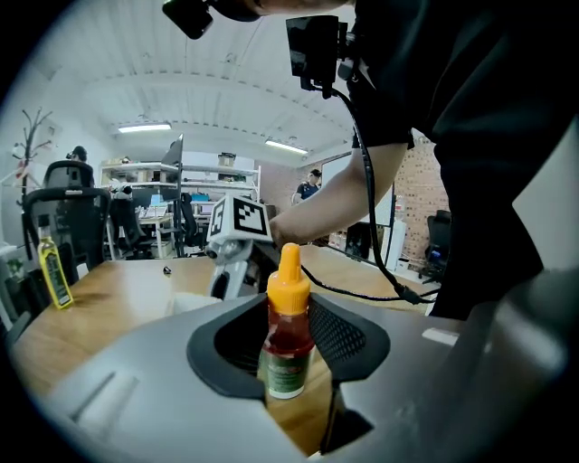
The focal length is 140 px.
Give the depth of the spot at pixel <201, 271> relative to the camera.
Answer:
37.3 centimetres
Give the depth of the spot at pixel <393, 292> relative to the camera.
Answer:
29.8 centimetres
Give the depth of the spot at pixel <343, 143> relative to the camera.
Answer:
319.2 centimetres
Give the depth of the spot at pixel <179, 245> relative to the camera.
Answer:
164.3 centimetres
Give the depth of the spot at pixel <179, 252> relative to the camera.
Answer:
168.4 centimetres
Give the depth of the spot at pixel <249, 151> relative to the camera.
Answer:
364.5 centimetres
